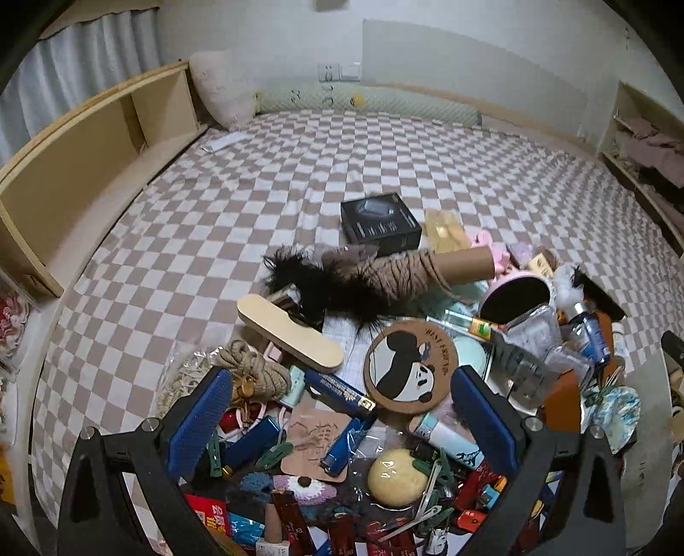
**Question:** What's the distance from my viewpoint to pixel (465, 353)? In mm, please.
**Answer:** Around 237 millimeters

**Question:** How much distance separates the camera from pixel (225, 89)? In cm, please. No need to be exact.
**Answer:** Around 60 centimeters

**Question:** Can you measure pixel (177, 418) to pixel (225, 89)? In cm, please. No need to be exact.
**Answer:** Around 94 centimeters

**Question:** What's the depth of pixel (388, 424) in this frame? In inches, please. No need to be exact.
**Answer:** Around 10 inches

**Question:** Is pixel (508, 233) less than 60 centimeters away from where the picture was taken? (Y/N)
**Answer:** Y

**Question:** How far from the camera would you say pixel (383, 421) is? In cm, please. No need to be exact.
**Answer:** Around 25 centimeters

